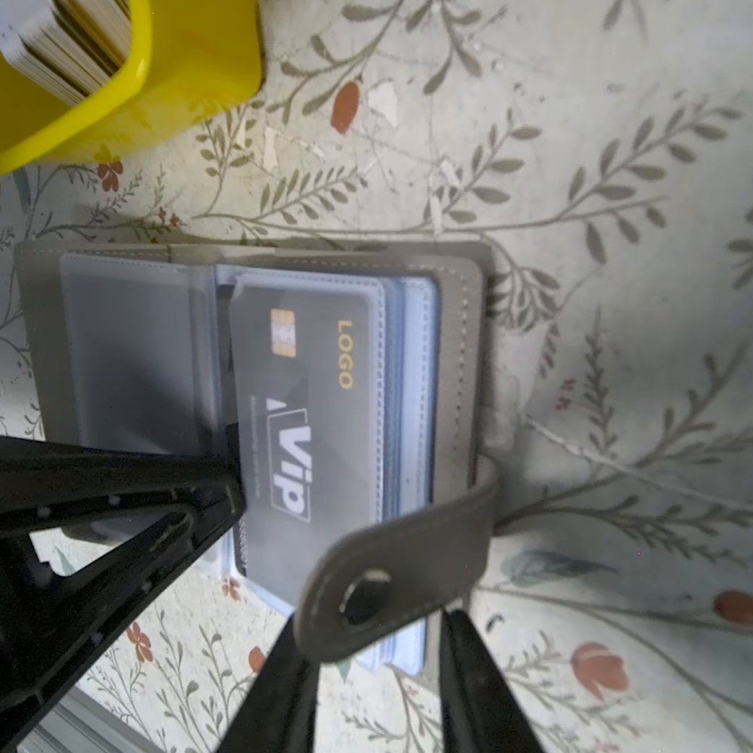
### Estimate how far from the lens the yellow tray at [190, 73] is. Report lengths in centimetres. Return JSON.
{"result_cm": 10.7}

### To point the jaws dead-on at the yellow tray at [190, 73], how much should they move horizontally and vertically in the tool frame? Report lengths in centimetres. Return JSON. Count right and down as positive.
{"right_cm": -4.0, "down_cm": -9.2}

